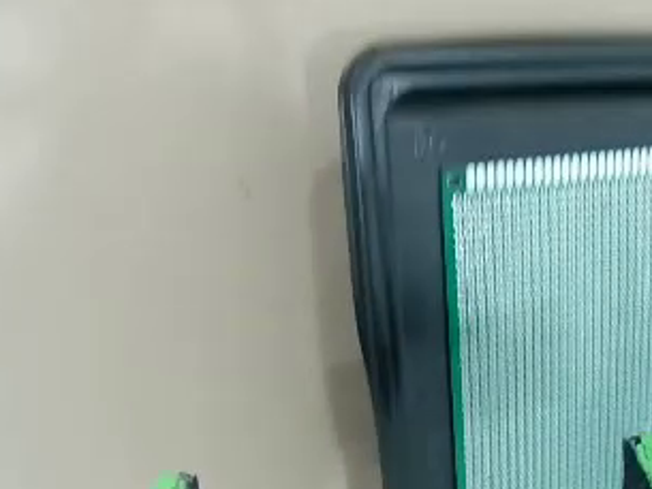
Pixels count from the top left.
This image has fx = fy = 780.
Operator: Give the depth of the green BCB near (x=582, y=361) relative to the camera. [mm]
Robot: Approximately 192 mm
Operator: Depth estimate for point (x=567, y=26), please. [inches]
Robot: Approximately 6.9 in
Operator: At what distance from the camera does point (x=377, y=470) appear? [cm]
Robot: Approximately 19.1 cm
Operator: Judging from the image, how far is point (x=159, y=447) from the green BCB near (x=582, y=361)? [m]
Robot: Approximately 0.109 m
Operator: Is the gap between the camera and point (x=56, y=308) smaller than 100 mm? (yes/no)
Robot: No
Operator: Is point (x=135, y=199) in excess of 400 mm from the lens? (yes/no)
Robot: No
